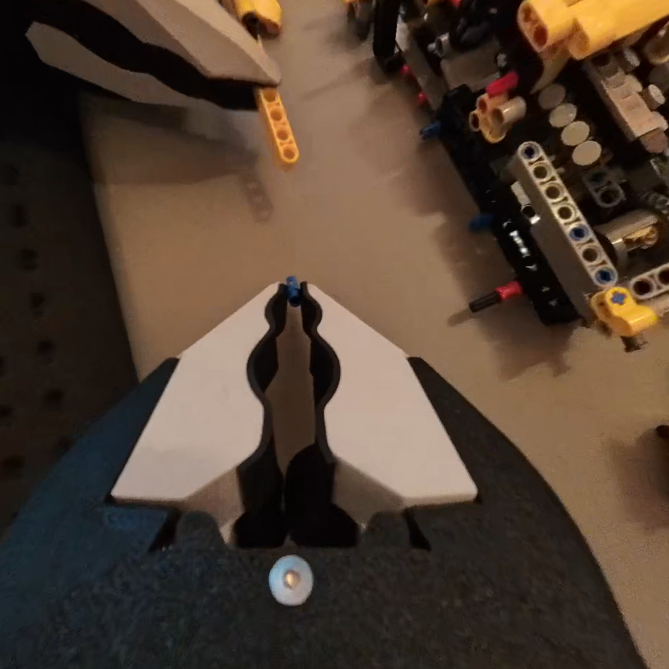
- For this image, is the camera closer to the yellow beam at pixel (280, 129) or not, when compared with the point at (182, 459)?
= No
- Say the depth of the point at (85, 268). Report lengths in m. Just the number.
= 0.155
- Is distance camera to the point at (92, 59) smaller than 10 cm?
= No
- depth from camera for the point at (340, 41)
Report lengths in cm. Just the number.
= 18.1
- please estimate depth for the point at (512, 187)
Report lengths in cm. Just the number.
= 14.8
